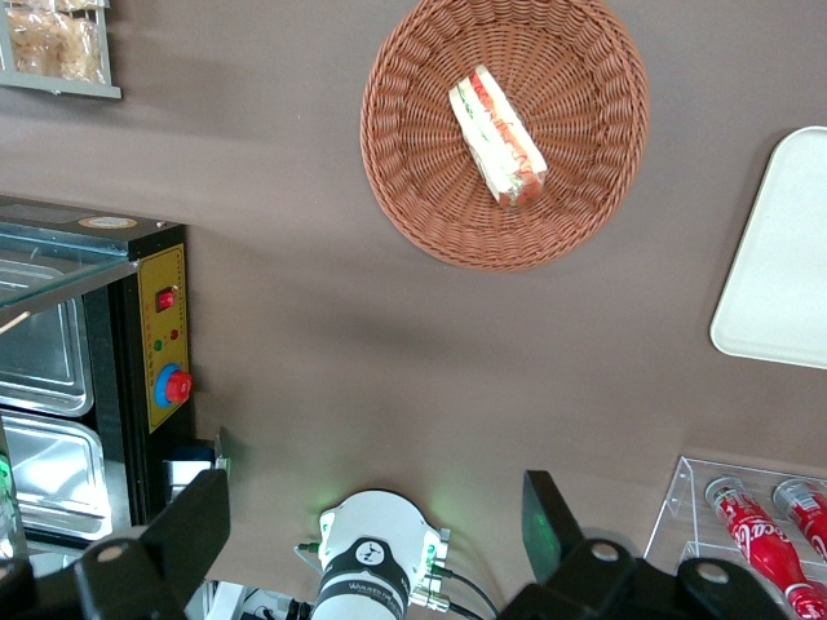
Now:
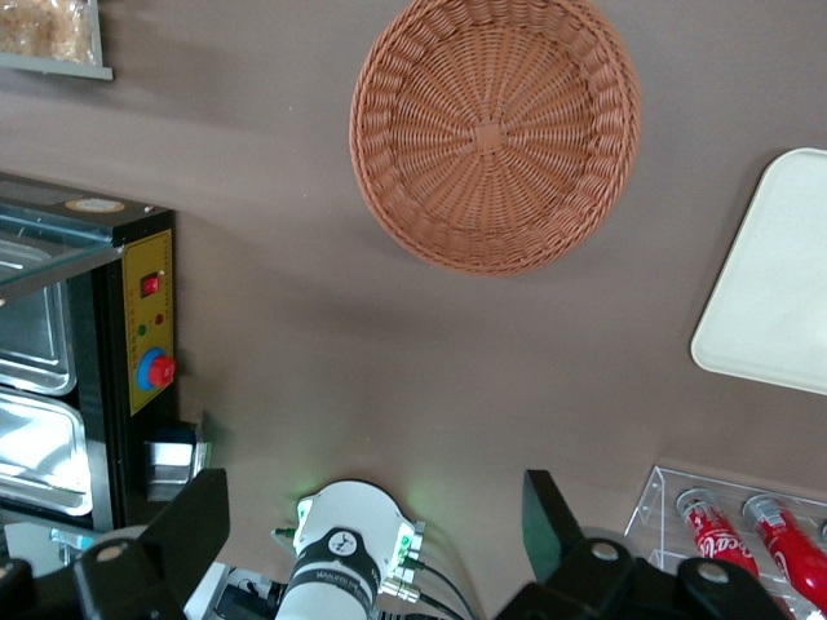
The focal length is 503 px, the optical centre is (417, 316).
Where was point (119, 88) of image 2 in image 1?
[128, 106]
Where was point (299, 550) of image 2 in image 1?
[325, 563]
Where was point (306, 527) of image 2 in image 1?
[331, 540]
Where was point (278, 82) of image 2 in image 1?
[286, 91]
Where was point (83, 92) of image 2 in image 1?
[92, 112]
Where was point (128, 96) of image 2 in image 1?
[137, 113]
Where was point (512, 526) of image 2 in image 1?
hidden
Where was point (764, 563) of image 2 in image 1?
[802, 548]
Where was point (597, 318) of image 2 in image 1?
[615, 308]
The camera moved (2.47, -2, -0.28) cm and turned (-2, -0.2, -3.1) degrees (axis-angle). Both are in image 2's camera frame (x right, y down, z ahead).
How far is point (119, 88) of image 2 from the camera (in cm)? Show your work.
Same point in image 1: (128, 106)
Lens distortion: small
Without the rotation = (128, 106) rotated by (2, 0.2, 3.1) degrees = (138, 70)
Shift in x = 138 - 119 = 19 px
Pixels from centre = 138 - 417 = -279 px
Depth = (focal length * move right - pixels from centre * move ahead) / shift = (503 * 2.47 - (-279) * (-0.28)) / 19 = (1242.41 - 78.12) / 19 = 1164.29 / 19 = 61.3 cm
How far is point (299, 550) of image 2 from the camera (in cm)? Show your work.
Same point in image 1: (325, 563)
Lens distortion: small
Without the rotation = (325, 563) rotated by (2, 0.2, 3.1) degrees = (316, 536)
Shift in x = 316 - 299 = 17 px
Pixels from centre = 316 - 417 = -101 px
Depth = (focal length * move right - pixels from centre * move ahead) / shift = (503 * 2.47 - (-101) * (-0.28)) / 17 = (1242.41 - 28.28) / 17 = 1214.13 / 17 = 71.4 cm
